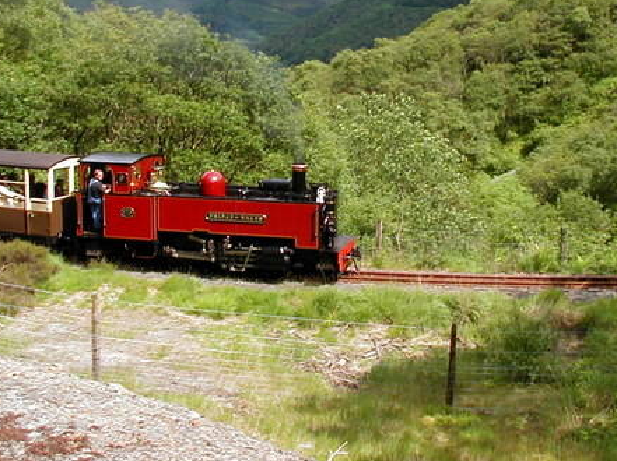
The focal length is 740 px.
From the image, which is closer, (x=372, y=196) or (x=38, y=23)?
(x=372, y=196)

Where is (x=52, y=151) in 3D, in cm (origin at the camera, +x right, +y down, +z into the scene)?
(-729, -227, 2166)

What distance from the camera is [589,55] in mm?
56044

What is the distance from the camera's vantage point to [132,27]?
1708 inches

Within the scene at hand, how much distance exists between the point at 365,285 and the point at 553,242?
558 centimetres

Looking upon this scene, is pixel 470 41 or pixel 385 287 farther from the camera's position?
pixel 470 41

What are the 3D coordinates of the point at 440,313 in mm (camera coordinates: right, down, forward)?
(2351, 1486, 13200)

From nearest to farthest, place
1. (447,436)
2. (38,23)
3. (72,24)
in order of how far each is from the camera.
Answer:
(447,436) < (38,23) < (72,24)

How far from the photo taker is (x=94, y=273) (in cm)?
1594

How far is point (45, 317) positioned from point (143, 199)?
3661 mm

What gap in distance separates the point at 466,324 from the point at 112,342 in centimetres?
588

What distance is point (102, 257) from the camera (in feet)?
55.8

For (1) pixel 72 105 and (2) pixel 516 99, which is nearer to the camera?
(1) pixel 72 105

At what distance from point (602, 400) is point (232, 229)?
8.75m

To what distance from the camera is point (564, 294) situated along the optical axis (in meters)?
14.1

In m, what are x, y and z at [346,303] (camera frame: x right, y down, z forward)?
(0.70, 1.35, 13.71)

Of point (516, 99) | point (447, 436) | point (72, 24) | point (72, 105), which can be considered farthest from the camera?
point (516, 99)

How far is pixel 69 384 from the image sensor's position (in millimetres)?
9187

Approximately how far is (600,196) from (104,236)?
22672 mm

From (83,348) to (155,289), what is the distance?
3.67 meters

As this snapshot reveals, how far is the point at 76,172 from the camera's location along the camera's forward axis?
61.9ft

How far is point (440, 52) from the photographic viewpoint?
6299 centimetres

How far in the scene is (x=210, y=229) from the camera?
16044 millimetres
